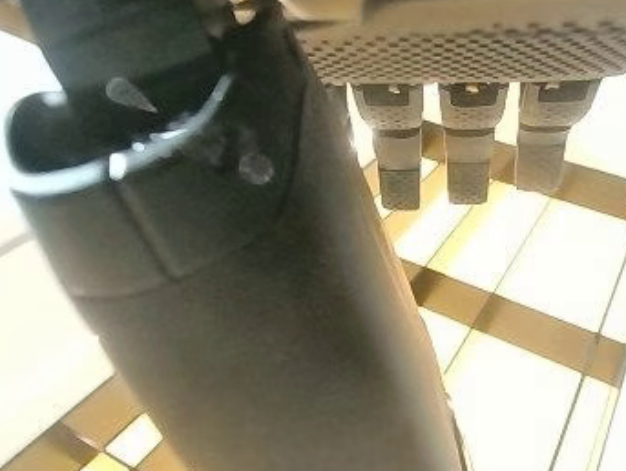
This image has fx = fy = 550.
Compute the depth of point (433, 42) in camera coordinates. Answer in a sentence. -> In this image, the depth of point (433, 42) is roughly 78 mm.
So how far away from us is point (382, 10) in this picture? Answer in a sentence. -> The distance between the camera and point (382, 10) comes out to 63 mm.
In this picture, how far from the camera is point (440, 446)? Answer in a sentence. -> Point (440, 446) has a depth from the camera of 77 mm.
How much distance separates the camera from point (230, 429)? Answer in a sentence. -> From the lens, point (230, 429) is about 69 mm away.
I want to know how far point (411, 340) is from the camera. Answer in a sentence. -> From where the picture was taken, point (411, 340) is about 74 mm away.
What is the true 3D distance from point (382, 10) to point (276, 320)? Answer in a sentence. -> From point (382, 10) to point (276, 320) it is 36 mm.
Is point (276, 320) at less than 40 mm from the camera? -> No.
